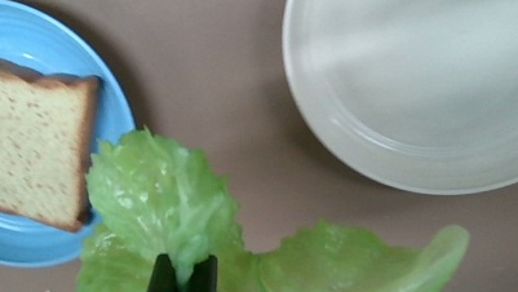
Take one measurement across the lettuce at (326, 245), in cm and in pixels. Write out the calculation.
True span ≈ 12.1 cm
Opposite edges: (101, 222), (460, 259)
Span in the image = √((460 − 101)² + (259 − 222)²) = 361 px
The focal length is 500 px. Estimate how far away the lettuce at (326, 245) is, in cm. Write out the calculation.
Depth = focal length × true span ÷ span in the image = 500 × 12.1 ÷ 361 = 16.8 cm
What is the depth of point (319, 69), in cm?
31.2
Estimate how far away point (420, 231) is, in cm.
35.1
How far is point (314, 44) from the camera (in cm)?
30.8
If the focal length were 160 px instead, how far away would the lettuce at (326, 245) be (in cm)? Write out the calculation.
Depth = focal length × true span ÷ span in the image = 160 × 12.1 ÷ 361 = 5.4 cm
